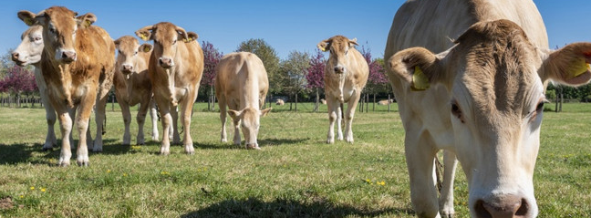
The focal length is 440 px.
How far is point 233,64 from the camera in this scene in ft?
35.6

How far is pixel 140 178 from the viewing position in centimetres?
577

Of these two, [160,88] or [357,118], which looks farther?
[357,118]

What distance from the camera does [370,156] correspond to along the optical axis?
27.7ft

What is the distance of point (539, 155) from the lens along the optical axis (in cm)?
872

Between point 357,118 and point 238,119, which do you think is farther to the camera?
point 357,118

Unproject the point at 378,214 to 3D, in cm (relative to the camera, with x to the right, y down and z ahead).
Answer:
(83, 106, 436)

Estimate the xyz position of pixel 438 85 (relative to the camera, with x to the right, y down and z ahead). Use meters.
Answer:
(0.95, -0.16, 2.90)

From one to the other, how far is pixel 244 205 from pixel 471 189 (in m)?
2.75

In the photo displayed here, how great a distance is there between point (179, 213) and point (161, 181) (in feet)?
4.98

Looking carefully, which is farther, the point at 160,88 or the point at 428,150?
the point at 160,88

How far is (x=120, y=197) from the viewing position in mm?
4820

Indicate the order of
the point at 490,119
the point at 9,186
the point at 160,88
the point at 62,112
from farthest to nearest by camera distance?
the point at 160,88
the point at 62,112
the point at 9,186
the point at 490,119

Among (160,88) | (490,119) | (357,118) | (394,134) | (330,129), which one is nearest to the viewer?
(490,119)

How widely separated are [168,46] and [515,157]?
733 centimetres

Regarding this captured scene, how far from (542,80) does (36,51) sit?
8423 millimetres

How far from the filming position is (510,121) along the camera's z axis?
2232mm

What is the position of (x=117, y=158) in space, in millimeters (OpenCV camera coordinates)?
(-3234, 894, 7947)

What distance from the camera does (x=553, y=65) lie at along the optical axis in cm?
248

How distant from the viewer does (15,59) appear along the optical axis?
23.8 ft

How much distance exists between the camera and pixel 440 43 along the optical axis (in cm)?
348

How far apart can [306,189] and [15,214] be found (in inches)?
120

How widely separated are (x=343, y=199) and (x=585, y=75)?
114 inches
